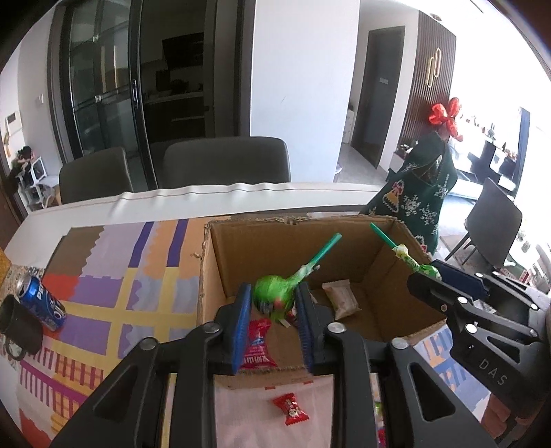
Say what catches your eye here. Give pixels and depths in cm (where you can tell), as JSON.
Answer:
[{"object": "dark mug", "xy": [17, 324]}, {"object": "blue can", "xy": [41, 303]}, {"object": "red candy", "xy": [291, 408], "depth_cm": 18.8}, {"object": "open cardboard box", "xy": [238, 237], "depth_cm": 22.5}, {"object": "green lollipop", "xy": [276, 296], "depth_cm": 10.6}]

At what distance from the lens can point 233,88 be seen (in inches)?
43.28

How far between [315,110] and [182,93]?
7.986 ft

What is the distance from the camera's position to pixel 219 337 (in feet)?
0.242

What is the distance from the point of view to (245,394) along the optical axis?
0.682 ft

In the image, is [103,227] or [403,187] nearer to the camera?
[403,187]

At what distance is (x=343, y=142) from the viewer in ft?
10.566

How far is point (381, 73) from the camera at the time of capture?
229.2 centimetres

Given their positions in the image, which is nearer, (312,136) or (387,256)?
(387,256)

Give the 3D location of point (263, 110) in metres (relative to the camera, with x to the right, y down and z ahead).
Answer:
(-0.053, -0.723, 1.081)

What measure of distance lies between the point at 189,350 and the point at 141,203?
1.816ft

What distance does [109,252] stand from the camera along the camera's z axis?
0.356m

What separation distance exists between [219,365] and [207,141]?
1.964 feet

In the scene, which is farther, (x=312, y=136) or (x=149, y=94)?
(x=149, y=94)

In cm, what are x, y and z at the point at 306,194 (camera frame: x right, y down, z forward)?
(8.8, -10.5, 55.1)

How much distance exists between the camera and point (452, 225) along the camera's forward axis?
68.47 inches

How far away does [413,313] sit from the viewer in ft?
0.675

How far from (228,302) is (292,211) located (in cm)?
27.3
